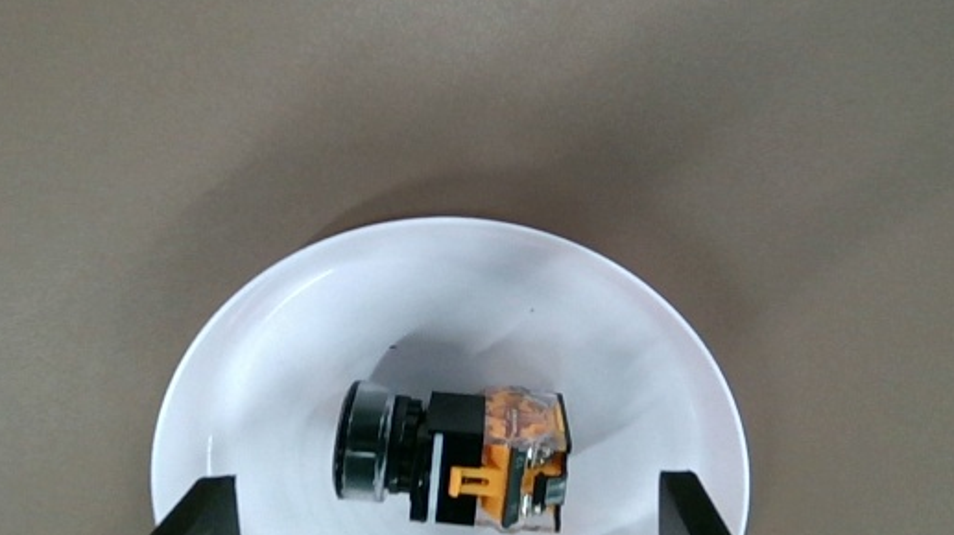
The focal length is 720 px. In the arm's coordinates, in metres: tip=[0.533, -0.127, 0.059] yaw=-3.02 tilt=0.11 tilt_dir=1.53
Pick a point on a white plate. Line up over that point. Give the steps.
White plate: pixel (453, 305)
Spot straight below the gripper: (463, 360)
Error right in the image ~ -0.004 m
Error up in the image ~ 0.021 m
Image right, in the arm's axes = (cos(yaw), sin(yaw)) = (cos(-3.02), sin(-3.02)) = (-0.993, -0.121)
Image up, in the arm's axes = (-sin(yaw), cos(yaw)) = (0.121, -0.993)
Move = error right * image right + error up * image up = -0.004 * (-0.993, -0.121) + 0.021 * (0.121, -0.993) = (0.007, -0.020) m
New position = tip + move = (0.533, -0.127) + (0.007, -0.020) = (0.540, -0.147) m
Distance to move = sqrt(0.007**2 + (-0.020)**2) = 0.021 m
Already lined up (within 0.02 m)? 0.021 >= 0.02, so no
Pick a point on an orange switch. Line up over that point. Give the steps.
Orange switch: pixel (453, 452)
Spot straight below the gripper: (463, 360)
Error right in the image ~ -0.002 m
Error up in the image ~ -0.014 m
Image right, in the arm's axes = (cos(yaw), sin(yaw)) = (cos(-3.02), sin(-3.02)) = (-0.993, -0.121)
Image up, in the arm's axes = (-sin(yaw), cos(yaw)) = (0.121, -0.993)
Move = error right * image right + error up * image up = -0.002 * (-0.993, -0.121) + (-0.014) * (0.121, -0.993) = (0.000, 0.014) m
New position = tip + move = (0.533, -0.127) + (0.000, 0.014) = (0.533, -0.113) m
Distance to move = sqrt(0.000**2 + 0.014**2) = 0.014 m
Already lined up (within 0.02 m)? 0.014 < 0.02, so yes
